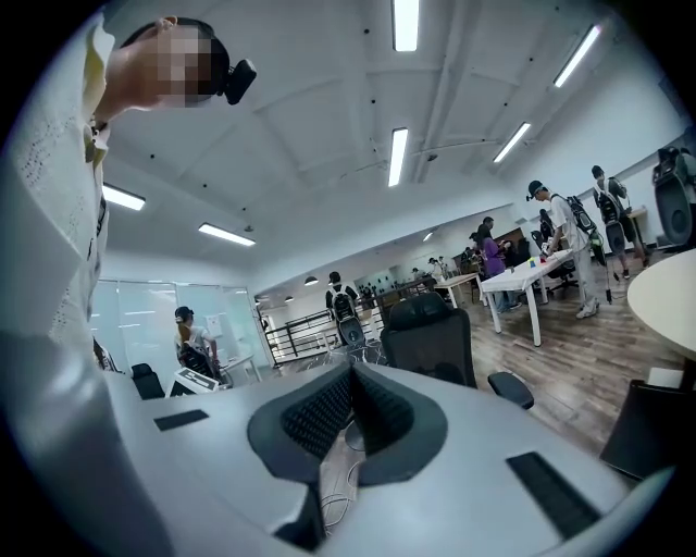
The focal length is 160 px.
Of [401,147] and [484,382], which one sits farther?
[401,147]

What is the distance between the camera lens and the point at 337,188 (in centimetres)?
388.0

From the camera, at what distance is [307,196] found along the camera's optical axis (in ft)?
12.50

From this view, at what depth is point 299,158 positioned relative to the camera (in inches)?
106.76

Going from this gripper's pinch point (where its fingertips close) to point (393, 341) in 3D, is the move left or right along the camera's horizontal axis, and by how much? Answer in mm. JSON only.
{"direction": "right", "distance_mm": 291}

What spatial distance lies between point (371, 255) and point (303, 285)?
2.65m

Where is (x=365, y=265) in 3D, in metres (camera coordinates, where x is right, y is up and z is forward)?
(0.562, 0.527, 5.777)

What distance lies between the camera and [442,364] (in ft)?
2.64

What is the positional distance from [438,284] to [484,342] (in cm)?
221.2

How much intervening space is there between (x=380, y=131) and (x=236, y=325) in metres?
5.53

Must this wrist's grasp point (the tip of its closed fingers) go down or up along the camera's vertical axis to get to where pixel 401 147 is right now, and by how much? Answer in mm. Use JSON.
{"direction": "up", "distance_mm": 2031}

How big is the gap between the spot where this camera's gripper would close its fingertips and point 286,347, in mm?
5316

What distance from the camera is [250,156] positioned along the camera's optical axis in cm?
223.1

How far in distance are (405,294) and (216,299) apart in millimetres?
5579

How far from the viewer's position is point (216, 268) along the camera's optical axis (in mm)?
3628

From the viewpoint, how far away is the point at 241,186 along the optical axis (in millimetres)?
2757

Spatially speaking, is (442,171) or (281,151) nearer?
(281,151)

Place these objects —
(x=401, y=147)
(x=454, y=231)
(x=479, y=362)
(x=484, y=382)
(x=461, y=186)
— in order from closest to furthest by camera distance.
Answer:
(x=484, y=382), (x=479, y=362), (x=401, y=147), (x=461, y=186), (x=454, y=231)

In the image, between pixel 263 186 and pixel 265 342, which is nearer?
pixel 263 186

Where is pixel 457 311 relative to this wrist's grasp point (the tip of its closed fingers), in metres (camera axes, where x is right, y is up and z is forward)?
(0.652, -0.133, 0.765)

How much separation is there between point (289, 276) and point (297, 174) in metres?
2.69

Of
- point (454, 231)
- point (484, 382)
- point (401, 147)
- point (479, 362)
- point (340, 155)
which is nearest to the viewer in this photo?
point (484, 382)

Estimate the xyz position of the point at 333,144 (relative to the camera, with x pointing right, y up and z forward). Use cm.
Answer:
(-32.8, 266.0, 261.7)

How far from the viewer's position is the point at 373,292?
18.668 ft

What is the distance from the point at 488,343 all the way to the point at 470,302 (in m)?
2.71

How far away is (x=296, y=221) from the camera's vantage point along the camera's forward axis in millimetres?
4498

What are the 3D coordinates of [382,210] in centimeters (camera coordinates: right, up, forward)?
(87.4, 191.9, 420.2)
